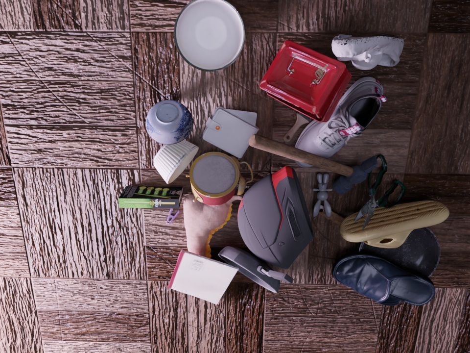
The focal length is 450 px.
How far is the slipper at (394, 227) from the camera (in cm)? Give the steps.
Edge pixels: (340, 235), (449, 216)
Physical size parallel to the image plane ≈ 26.8 cm
Size in pixels = √((449 − 340)² + (235 − 216)²) = 111 px
Distance = focal length × physical size / size in pixels = 450 × 26.8 / 111 = 108.6 cm
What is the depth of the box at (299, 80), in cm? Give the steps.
Edge pixels: (272, 60), (340, 97)
Physical size parallel to the image plane ≈ 17.0 cm
Size in pixels = √((340 − 272)² + (97 − 60)²) = 77 px
Distance = focal length × physical size / size in pixels = 450 × 17.0 / 77 = 99.4 cm
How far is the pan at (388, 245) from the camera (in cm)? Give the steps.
Edge pixels: (321, 214), (439, 259)
Physical size parallel to the image plane ≈ 33.1 cm
Size in pixels = √((439 − 321)² + (259 − 214)²) = 126 px
Distance = focal length × physical size / size in pixels = 450 × 33.1 / 126 = 118.2 cm
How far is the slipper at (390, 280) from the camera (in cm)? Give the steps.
Edge pixels: (338, 261), (428, 302)
Physical size parallel to the image plane ≈ 25.2 cm
Size in pixels = √((428 − 338)² + (302 − 261)²) = 99 px
Distance = focal length × physical size / size in pixels = 450 × 25.2 / 99 = 114.5 cm
